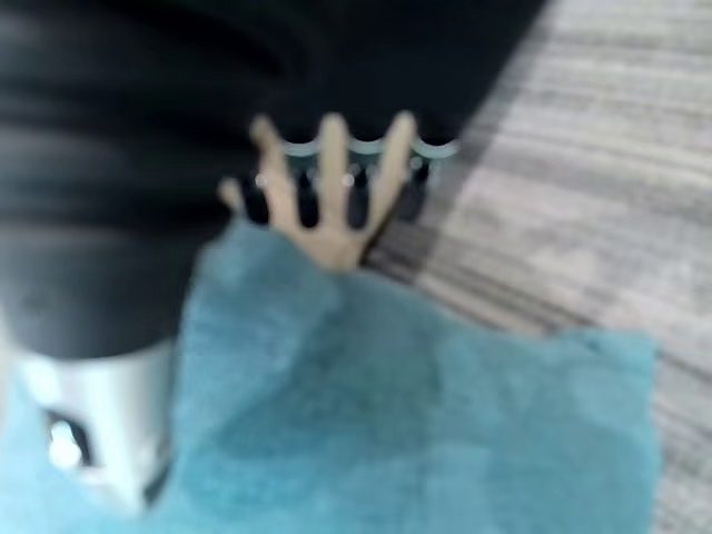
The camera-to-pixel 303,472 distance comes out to 5.2in.
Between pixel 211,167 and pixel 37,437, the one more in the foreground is pixel 211,167.
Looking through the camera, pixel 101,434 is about 3.1in away.
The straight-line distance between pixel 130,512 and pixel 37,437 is 2.2in.
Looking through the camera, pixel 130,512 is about 4.2in away.
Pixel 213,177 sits 2.4in from the camera.
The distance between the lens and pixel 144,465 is 3.4in.
